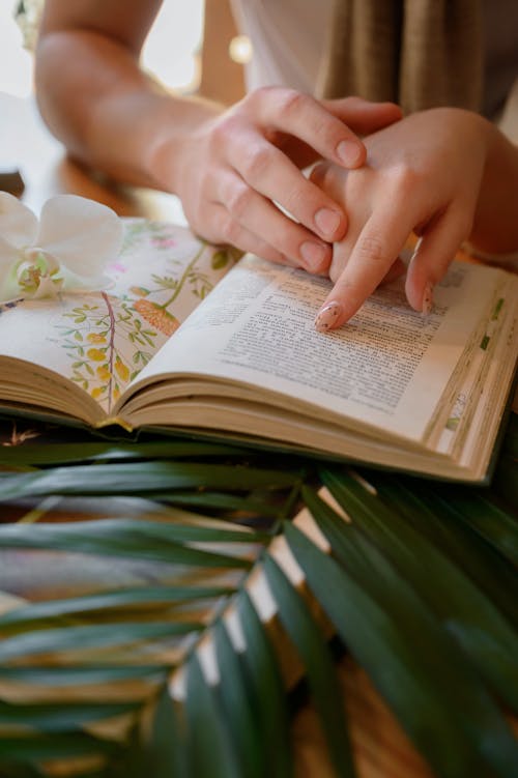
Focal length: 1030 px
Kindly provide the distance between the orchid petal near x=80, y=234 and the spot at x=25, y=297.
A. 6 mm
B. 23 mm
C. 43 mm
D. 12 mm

C

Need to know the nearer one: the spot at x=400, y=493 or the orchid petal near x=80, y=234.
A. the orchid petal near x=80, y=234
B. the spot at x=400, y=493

B

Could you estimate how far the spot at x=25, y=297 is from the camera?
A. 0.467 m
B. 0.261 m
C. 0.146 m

A

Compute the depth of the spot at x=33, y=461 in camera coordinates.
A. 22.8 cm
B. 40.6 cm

B

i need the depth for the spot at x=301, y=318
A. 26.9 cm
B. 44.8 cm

B

